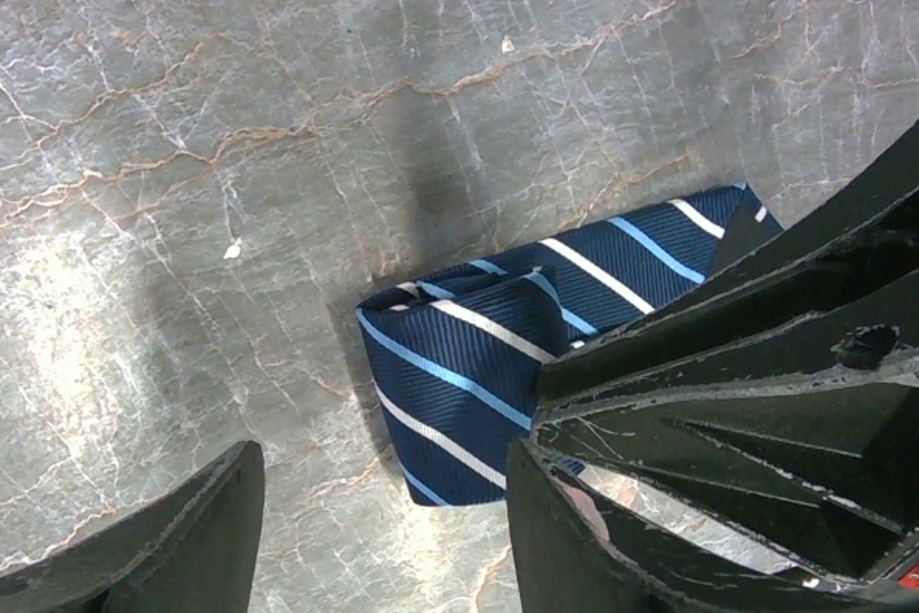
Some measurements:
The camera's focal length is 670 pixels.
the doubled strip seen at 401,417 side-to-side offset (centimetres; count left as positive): -0.5
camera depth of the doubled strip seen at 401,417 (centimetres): 19.6
